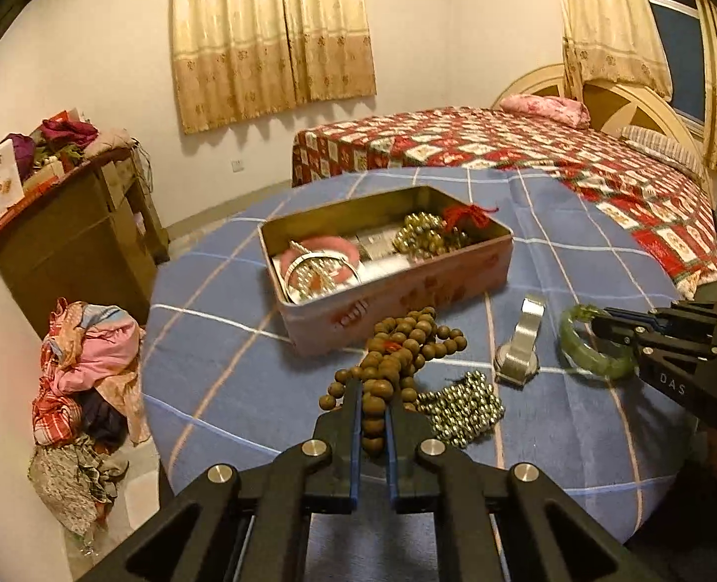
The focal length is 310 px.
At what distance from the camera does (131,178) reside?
124.3 centimetres

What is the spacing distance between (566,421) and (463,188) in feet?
1.262

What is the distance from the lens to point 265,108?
1.805 meters

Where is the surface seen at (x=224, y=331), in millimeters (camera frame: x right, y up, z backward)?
(-110, -32, -232)

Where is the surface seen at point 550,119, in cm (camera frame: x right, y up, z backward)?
(122.7, 114.0, -146.9)

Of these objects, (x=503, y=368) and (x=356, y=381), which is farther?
(x=503, y=368)

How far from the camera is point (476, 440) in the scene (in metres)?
0.146

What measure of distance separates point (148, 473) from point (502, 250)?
106.8cm

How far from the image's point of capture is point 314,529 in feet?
0.361

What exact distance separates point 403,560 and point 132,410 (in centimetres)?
102.5

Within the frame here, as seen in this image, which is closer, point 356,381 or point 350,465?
point 350,465

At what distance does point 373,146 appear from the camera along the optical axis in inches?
33.32

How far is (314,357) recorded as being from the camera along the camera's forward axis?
21.1 centimetres

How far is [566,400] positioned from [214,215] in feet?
7.765

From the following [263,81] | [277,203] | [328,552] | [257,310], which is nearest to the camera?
[328,552]

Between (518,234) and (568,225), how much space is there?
90mm

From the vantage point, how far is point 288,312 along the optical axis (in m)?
0.188

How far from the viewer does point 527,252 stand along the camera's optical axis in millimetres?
292

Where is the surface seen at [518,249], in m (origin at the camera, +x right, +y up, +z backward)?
(0.173, 0.047, -0.298)

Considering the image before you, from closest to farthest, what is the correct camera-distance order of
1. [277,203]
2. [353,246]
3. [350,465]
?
[350,465] → [353,246] → [277,203]

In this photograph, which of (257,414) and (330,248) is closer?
(257,414)

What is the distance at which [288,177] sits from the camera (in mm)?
2269

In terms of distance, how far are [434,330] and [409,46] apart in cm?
292.9
